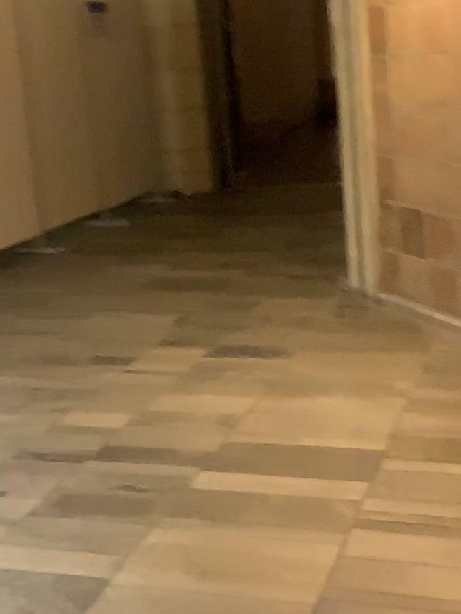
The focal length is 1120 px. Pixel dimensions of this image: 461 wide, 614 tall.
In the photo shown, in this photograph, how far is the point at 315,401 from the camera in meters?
4.55

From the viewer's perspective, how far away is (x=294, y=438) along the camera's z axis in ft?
13.7

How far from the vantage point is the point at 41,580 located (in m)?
3.22

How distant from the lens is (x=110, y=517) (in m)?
3.60
